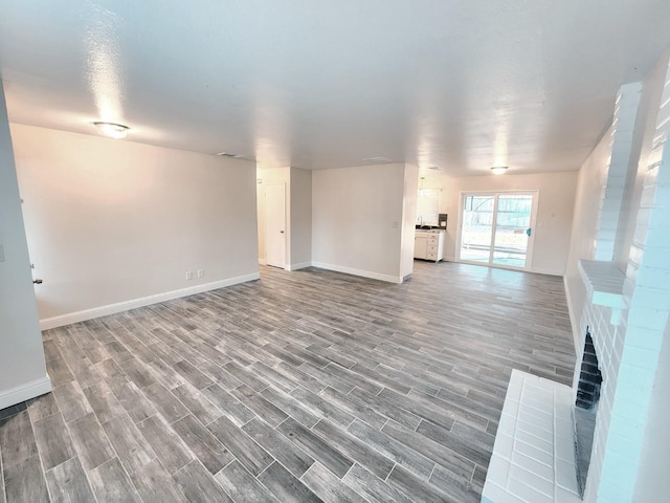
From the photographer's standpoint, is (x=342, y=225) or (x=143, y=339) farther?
(x=342, y=225)

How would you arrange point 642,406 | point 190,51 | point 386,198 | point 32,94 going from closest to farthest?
point 642,406, point 190,51, point 32,94, point 386,198

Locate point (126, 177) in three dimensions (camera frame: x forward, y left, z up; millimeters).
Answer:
(3877, 2842, 1004)

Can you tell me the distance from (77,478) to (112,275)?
293 cm

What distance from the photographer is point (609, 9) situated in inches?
45.5

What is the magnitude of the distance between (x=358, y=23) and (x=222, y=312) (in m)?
3.76

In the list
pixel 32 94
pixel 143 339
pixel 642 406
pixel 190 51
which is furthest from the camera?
pixel 143 339

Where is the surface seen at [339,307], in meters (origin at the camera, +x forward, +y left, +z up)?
(4.37, -0.07, -0.86)

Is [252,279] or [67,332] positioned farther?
[252,279]

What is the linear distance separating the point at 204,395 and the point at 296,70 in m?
2.49

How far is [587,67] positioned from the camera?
1635 millimetres

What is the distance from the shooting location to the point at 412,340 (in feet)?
11.0

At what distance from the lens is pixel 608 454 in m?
1.16

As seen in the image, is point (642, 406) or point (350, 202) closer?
point (642, 406)

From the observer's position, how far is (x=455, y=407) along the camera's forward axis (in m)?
2.23

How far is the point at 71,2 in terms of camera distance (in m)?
1.19

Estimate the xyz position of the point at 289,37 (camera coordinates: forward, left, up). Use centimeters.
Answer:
(141, 23, 106)

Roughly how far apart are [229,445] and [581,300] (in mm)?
3819

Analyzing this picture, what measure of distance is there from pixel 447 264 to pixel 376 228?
2839 millimetres

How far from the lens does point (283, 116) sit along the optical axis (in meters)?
2.68

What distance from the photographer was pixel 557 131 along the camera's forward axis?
300cm

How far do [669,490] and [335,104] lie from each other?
2.63 m

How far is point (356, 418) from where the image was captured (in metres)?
2.10
